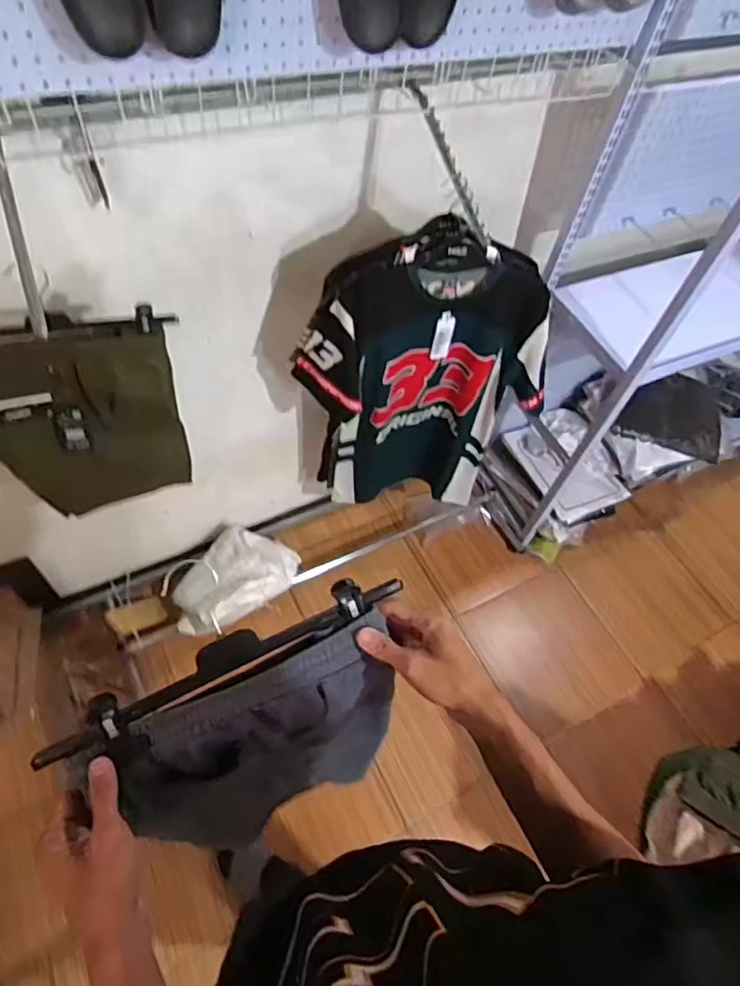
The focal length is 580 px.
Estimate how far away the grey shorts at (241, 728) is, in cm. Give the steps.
Opposite edges: (122, 817), (394, 685)
True span ≈ 34.1 cm
Span in pixels = √((394 − 122)² + (817 − 685)²) = 302 px
Distance = focal length × true span / span in pixels = 580 × 34.1 / 302 = 65.5 cm
